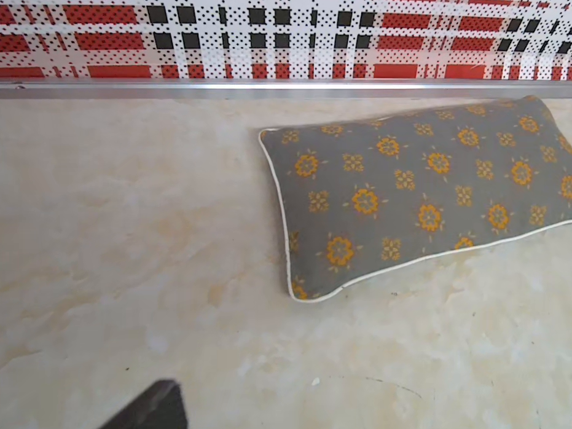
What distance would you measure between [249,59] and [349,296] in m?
0.330

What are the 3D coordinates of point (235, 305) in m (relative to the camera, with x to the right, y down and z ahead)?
(-0.038, 0.071, 0.385)

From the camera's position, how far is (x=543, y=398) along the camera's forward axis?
0.334 metres

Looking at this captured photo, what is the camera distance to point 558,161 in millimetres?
401

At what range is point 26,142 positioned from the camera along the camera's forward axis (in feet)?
1.561

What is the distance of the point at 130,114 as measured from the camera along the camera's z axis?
19.66 inches

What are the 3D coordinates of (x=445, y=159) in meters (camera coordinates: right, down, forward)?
(0.161, -0.051, 0.391)

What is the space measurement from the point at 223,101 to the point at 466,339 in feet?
1.197

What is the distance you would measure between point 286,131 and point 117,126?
186 millimetres

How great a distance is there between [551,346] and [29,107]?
575mm

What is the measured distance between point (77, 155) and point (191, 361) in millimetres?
237

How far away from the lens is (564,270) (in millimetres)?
394

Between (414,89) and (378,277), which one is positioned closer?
(378,277)

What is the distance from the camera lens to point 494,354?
0.355 m

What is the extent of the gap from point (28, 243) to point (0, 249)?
0.065 ft

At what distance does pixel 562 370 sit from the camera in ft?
1.130

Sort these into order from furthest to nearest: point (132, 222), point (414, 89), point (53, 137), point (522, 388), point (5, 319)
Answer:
point (414, 89) → point (53, 137) → point (132, 222) → point (5, 319) → point (522, 388)

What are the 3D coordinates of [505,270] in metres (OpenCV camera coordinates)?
(0.227, 0.055, 0.397)

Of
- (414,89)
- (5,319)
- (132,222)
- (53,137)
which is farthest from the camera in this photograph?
(414,89)

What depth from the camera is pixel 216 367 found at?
360 mm

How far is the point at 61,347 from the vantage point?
0.372 metres

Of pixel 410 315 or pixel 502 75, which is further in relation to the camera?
pixel 502 75

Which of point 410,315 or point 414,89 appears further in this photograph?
point 414,89
